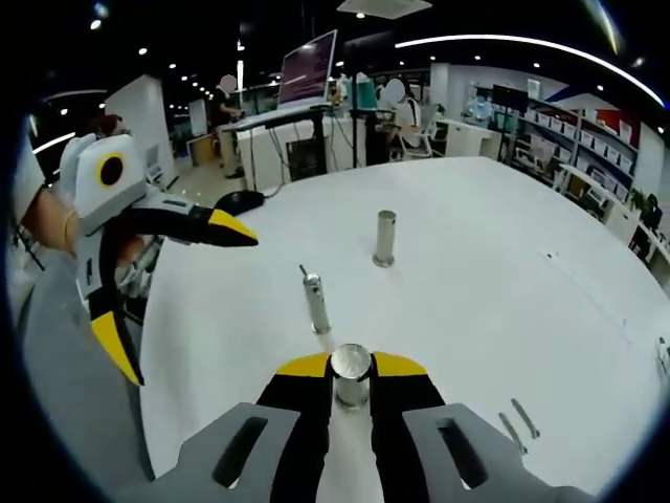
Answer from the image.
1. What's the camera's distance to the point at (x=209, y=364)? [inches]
6.4 in
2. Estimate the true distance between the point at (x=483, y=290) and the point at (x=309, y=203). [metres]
0.323 m
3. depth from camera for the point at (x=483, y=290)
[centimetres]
22.2 cm
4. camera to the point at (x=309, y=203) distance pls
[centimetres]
40.3 cm
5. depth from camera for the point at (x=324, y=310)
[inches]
7.0 in
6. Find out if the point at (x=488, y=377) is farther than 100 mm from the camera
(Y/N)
Y
